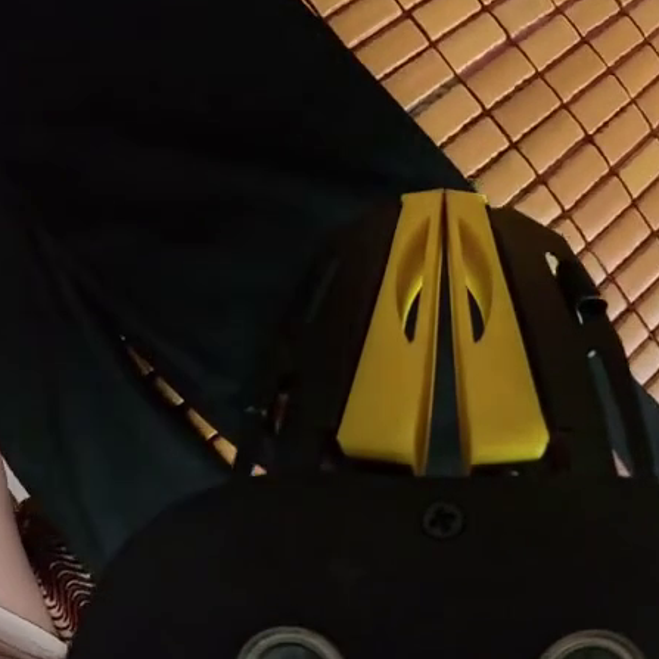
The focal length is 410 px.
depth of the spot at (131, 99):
0.175 meters
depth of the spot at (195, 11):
0.160 meters
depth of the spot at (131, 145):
0.181 meters
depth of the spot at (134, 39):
0.168 meters
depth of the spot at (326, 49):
0.156 meters
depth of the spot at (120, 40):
0.169 meters
